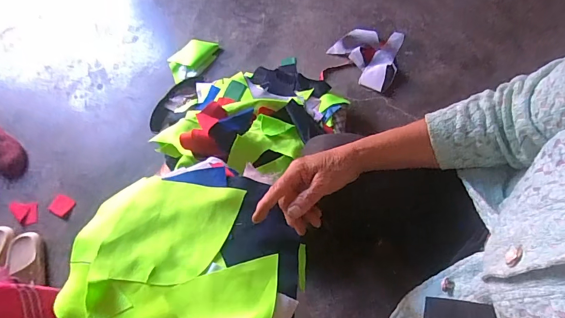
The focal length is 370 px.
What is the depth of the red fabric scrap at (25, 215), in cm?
100.3
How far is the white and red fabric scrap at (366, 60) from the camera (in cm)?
108.9
